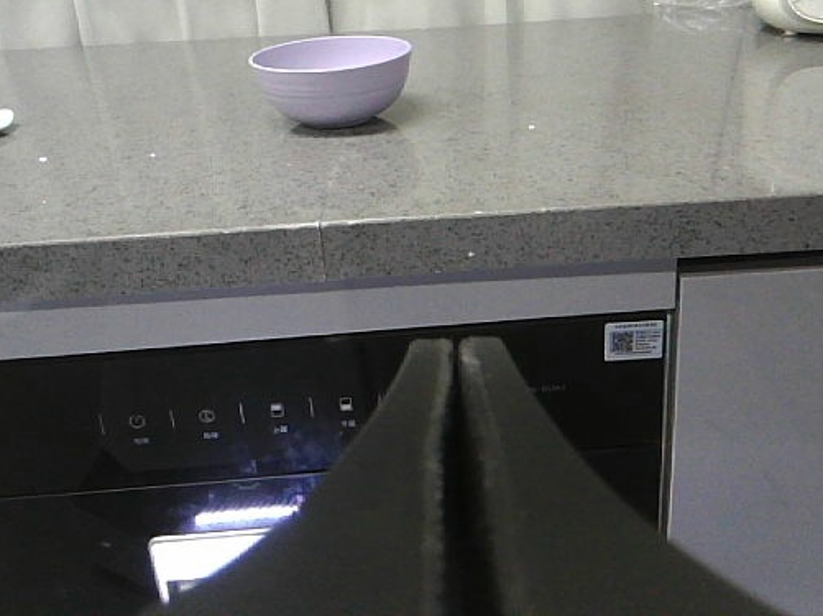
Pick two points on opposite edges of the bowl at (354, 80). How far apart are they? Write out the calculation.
Physical size ≈ 11.3 cm
Endpoints: (262, 86), (406, 77)
Size in the image = sqrt((406 - 262)^2 + (86 - 77)^2) = 144 px
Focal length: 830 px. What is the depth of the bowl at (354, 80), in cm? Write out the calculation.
Depth = focal length * physical size / size in the image = 830 * 11.3 / 144 = 65.1 cm
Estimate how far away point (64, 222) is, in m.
0.521
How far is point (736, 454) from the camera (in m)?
0.597
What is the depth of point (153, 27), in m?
1.096
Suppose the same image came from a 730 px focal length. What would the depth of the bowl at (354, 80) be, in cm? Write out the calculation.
Depth = focal length * physical size / size in the image = 730 * 11.3 / 144 = 57.3 cm
